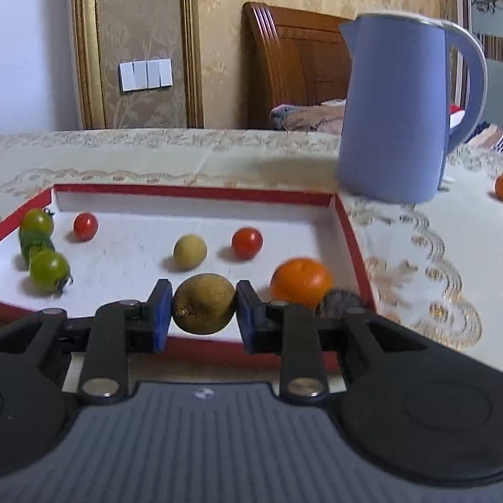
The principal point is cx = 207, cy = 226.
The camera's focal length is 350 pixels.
Input: how far is the blue jug from the camera along each axis (x right, y down, z forward)? give three numbers in centimeters.
Output: (22.8, -7.4, 36.3)
